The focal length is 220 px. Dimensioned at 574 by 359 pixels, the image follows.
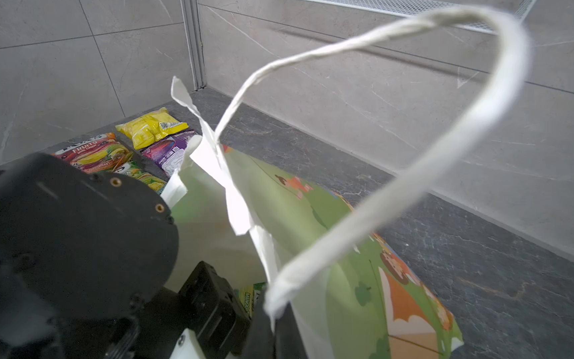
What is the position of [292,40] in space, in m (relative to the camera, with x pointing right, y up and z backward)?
(0.012, 0.326, -0.549)

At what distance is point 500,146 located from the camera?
424mm

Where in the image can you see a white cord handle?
[454,138]

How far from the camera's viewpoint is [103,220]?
8.7 centimetres

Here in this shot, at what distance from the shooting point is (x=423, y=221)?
444 millimetres

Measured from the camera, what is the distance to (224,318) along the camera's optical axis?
158mm

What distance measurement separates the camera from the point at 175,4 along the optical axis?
0.65 m

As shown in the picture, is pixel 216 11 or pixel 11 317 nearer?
pixel 11 317

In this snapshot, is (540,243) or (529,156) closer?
(529,156)

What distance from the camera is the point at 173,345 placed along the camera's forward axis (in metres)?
0.15

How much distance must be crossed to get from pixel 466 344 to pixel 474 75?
38.6 cm

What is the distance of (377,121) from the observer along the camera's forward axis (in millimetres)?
527

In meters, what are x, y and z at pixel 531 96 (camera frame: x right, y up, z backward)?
(0.384, 0.124, -0.372)

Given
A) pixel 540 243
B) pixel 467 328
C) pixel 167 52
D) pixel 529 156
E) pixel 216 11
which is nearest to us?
pixel 467 328

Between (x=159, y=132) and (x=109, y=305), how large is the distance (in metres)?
0.51

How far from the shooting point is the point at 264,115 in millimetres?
671

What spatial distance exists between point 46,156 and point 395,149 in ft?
1.88

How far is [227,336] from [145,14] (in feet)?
2.56
